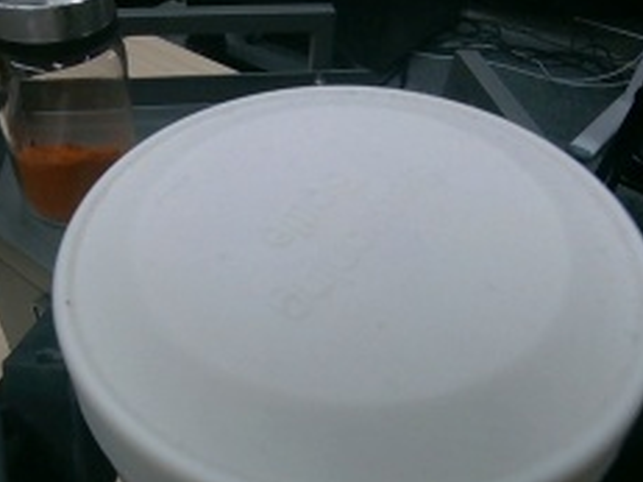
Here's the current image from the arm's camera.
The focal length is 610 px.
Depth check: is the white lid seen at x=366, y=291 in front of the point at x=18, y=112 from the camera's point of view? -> yep
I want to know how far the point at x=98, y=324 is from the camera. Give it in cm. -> 6.8 centimetres
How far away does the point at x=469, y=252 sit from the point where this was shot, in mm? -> 78 millimetres
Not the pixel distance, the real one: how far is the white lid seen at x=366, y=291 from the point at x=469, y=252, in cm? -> 1.5 centimetres
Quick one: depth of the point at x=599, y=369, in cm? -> 6.8 centimetres
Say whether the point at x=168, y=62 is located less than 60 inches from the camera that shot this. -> yep
